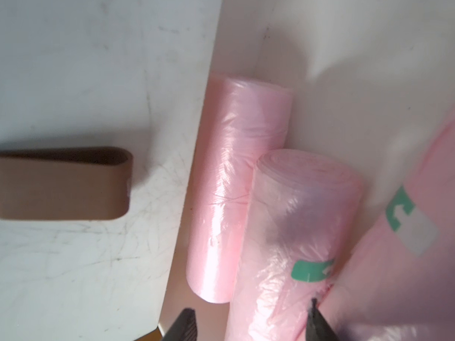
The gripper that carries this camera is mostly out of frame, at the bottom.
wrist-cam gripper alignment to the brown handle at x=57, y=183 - left: 57 millimetres and up: 54 millimetres
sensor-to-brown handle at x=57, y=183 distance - 74 millimetres
